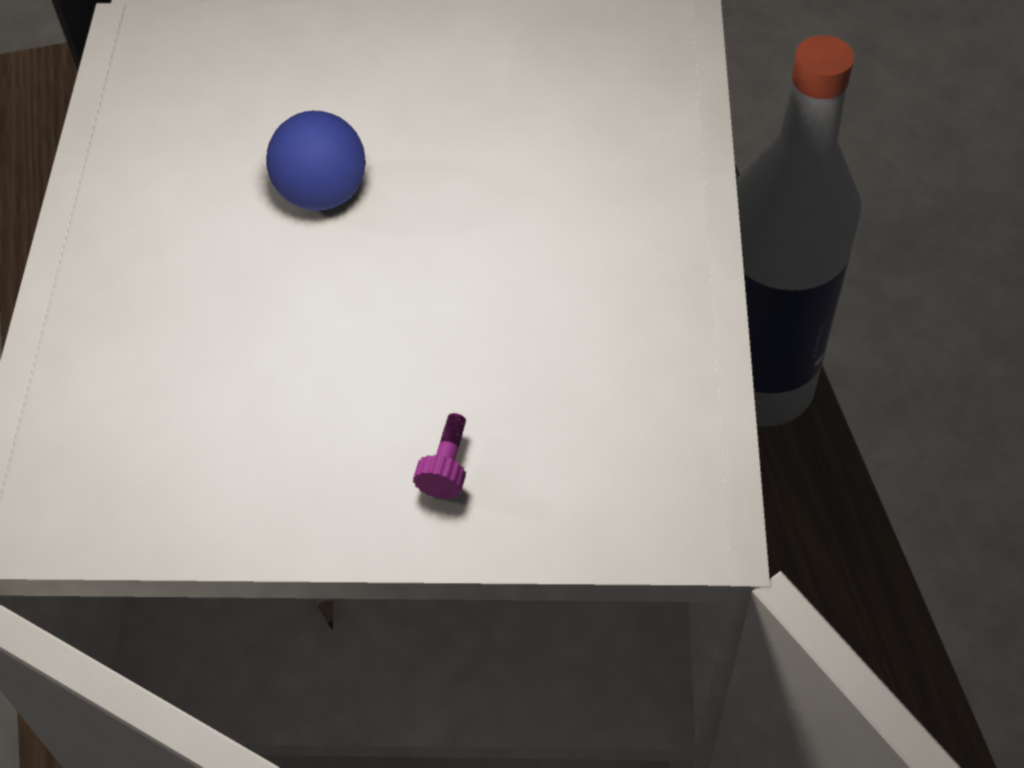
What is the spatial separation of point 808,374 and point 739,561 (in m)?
0.433

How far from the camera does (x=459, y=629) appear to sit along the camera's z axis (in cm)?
71.5

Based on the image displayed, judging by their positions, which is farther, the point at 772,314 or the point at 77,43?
the point at 77,43

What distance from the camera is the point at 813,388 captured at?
0.985 m

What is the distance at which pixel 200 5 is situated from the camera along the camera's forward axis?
2.371 ft

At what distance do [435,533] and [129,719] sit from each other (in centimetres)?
12.8

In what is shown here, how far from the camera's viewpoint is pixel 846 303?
216.2 cm

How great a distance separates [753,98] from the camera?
2404 mm

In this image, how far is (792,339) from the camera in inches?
35.85

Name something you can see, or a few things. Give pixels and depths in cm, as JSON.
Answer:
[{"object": "bolt", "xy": [443, 465], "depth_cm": 54.8}]

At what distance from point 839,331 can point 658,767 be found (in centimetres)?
137.8

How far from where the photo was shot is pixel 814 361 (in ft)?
3.106

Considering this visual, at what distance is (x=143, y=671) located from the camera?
70.7 centimetres

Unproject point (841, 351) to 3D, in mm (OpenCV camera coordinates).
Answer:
(476, -47, 2114)

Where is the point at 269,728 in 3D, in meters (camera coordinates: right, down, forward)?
(-0.114, 0.162, 0.689)

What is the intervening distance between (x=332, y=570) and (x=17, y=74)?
2.659 ft

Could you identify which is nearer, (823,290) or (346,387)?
(346,387)

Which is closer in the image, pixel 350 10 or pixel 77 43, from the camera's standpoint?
pixel 350 10
